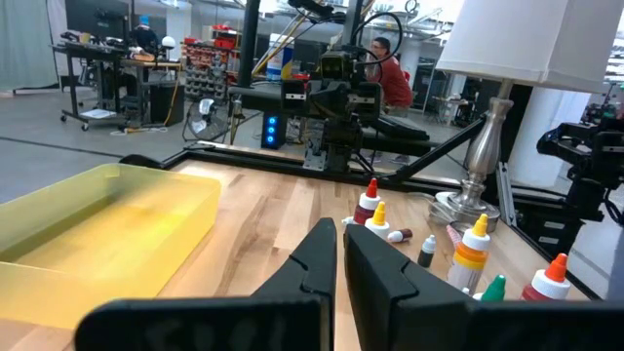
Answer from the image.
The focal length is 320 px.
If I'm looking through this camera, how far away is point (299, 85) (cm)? About 62.7 cm.
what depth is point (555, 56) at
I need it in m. Approximately 0.420 m.
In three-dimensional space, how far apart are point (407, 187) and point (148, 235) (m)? It's about 0.593 m.
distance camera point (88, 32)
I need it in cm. 317.0 cm or so.
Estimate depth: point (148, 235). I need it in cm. That's 46.9 cm.
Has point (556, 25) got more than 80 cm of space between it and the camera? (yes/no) No.
